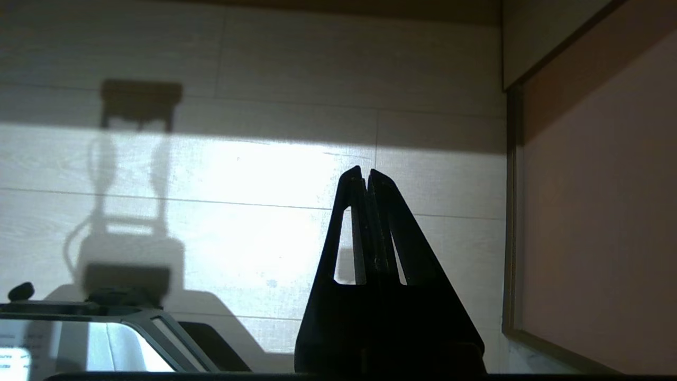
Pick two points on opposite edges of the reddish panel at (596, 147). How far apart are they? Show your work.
Real span ≈ 43.3 cm
Edge pixels: (596, 26), (596, 360)
Apparent span = 360 − 26 = 334 px
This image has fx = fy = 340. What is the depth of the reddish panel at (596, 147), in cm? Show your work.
Depth = focal length × real span ÷ apparent span = 340 × 43.3 ÷ 334 = 44.1 cm
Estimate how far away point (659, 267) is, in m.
0.355
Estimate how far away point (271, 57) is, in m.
0.660
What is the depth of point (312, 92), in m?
0.654
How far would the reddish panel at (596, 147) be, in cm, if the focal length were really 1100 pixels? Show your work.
Depth = focal length × real span ÷ apparent span = 1100 × 43.3 ÷ 334 = 142.6 cm
